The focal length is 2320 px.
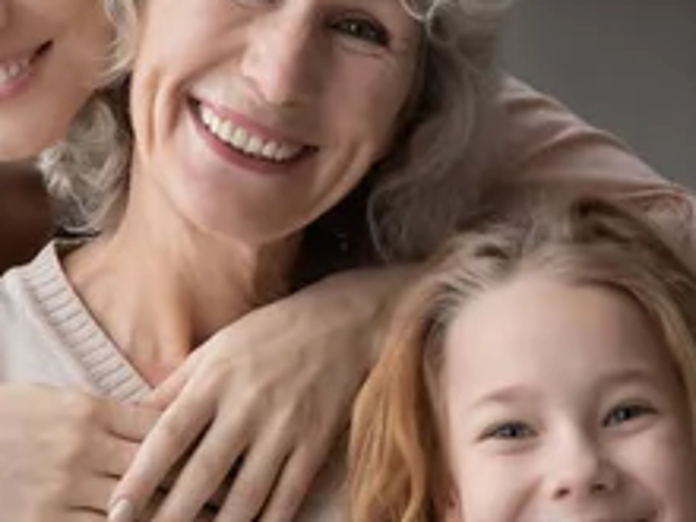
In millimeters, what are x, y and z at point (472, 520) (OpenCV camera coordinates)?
(74, 153, 1370)

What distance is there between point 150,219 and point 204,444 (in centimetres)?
17

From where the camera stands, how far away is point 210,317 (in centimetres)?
152

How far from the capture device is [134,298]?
1504mm

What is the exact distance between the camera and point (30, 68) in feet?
5.17

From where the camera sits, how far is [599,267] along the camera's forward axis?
1408 mm

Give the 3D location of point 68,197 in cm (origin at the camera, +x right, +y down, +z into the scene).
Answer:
(-19, -4, 160)

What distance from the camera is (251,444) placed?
1426 millimetres

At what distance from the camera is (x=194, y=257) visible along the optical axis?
150 centimetres

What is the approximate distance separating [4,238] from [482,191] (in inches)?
16.6

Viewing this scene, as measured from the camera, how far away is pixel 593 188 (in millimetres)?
1600

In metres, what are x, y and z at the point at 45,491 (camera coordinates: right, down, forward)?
(-0.18, 0.14, 1.38)

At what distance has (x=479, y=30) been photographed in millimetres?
1455

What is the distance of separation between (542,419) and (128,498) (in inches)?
9.9

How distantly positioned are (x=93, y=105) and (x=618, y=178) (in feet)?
1.21

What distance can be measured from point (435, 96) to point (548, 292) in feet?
0.54

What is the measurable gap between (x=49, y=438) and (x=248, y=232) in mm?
174

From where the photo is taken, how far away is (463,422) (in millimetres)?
1386
